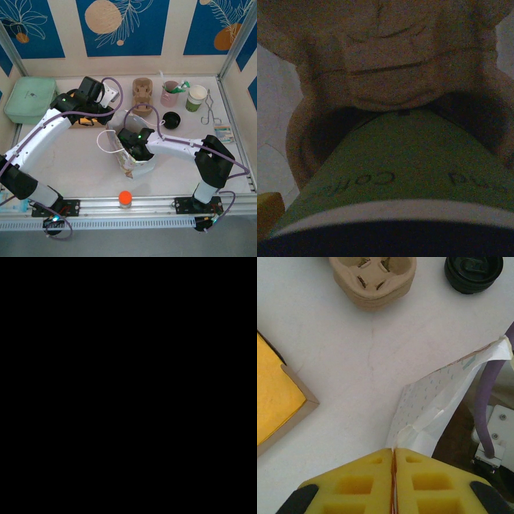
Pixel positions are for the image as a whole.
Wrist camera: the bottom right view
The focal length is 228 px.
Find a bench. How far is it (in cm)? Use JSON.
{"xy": [349, 351], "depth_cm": 36.0}
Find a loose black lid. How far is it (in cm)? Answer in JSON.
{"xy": [473, 263], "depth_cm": 38.0}
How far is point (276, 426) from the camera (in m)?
0.306
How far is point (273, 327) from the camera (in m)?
0.360
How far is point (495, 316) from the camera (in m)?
0.389
